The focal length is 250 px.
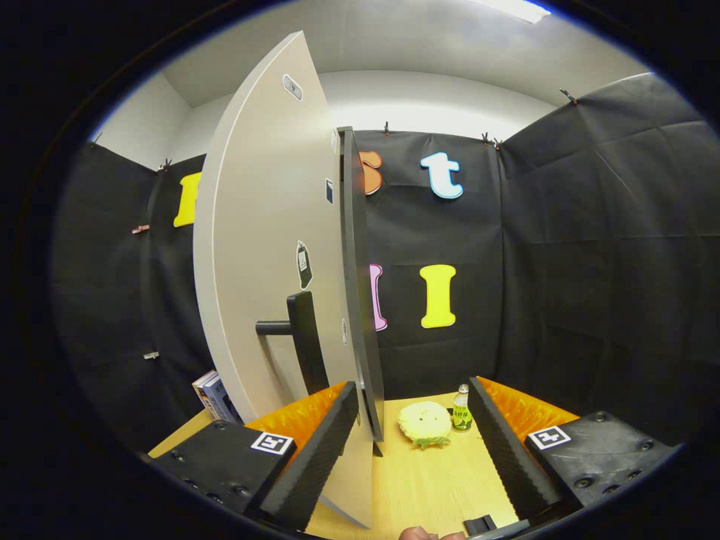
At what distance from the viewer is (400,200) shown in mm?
968

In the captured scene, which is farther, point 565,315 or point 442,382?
point 442,382

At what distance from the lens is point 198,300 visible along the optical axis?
123 mm

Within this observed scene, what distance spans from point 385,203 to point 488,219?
46.9cm

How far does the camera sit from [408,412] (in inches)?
22.64

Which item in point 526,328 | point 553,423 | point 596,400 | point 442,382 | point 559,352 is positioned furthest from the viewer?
point 442,382

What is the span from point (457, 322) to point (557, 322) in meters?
0.43

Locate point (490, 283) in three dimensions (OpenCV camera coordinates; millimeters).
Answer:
(573, 64, 973)

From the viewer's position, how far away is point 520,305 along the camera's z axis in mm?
878

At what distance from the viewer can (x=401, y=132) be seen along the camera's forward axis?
97.2cm

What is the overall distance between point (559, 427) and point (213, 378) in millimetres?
859

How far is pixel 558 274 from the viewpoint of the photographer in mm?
679

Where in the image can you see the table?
[426,487]

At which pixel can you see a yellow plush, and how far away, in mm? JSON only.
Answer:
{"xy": [424, 424], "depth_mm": 509}

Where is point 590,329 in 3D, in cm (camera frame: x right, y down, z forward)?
(74.1, 22.4, 51.6)

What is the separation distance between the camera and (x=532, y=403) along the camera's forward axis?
8.0 cm

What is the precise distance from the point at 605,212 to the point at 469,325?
2.545 ft

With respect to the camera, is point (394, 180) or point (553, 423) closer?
point (553, 423)

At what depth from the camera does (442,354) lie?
97.1cm
